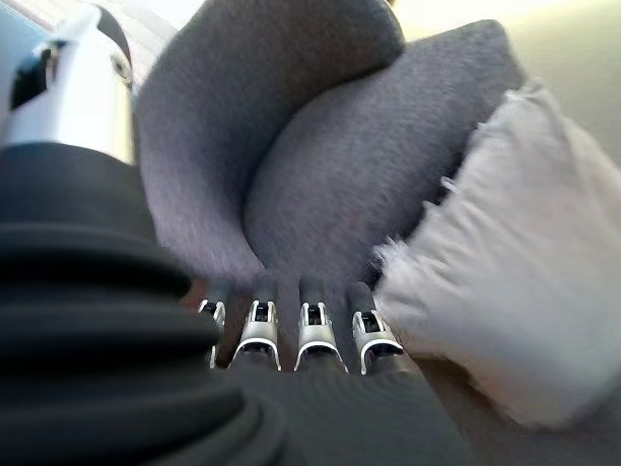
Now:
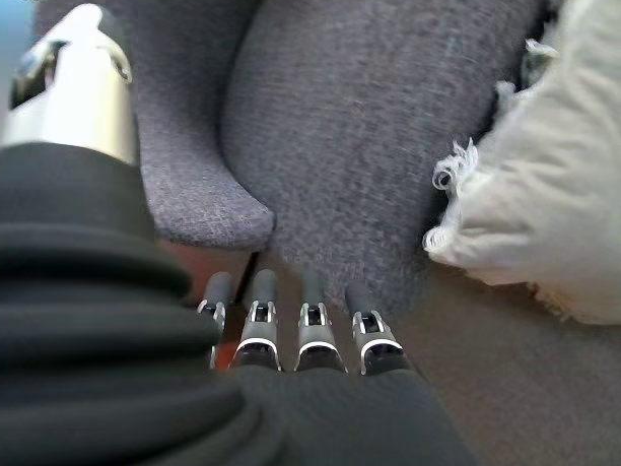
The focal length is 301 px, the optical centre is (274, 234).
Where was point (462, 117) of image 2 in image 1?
[393, 220]
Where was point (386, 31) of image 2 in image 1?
[354, 156]
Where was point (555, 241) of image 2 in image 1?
[442, 315]
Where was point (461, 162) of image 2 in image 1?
[390, 250]
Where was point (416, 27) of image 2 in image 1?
[372, 158]
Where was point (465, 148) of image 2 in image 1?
[394, 241]
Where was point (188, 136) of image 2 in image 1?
[218, 200]
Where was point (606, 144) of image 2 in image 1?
[477, 252]
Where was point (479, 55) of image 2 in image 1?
[405, 182]
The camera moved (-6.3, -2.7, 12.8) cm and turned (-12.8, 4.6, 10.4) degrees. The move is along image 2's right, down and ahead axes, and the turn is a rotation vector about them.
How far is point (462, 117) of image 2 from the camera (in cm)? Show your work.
In image 1: (393, 220)
Lens distortion: small
With the camera's turn undone = (393, 220) rotated by (12.8, -4.6, -10.4) degrees = (360, 133)
Parallax in x = 360 - 462 = -102 px
Pixels from centre = 360 - 274 = 86 px
Depth = (focal length * move right - pixels from centre * move ahead) / parallax = (301 * (-6.3) - 86 * 12.8) / (-102) = (-1896.3 - 1100.8) / (-102) = -2997.1 / (-102) = 29.4 cm
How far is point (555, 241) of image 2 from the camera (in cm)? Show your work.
In image 1: (442, 315)
Lens distortion: small
With the camera's turn undone = (442, 315) rotated by (12.8, -4.6, -10.4) degrees = (413, 217)
Parallax in x = 413 - 555 = -142 px
Pixels from centre = 413 - 274 = 139 px
Depth = (focal length * move right - pixels from centre * move ahead) / parallax = (301 * (-6.3) - 139 * 12.8) / (-142) = (-1896.3 - 1779.2) / (-142) = -3675.5 / (-142) = 25.9 cm
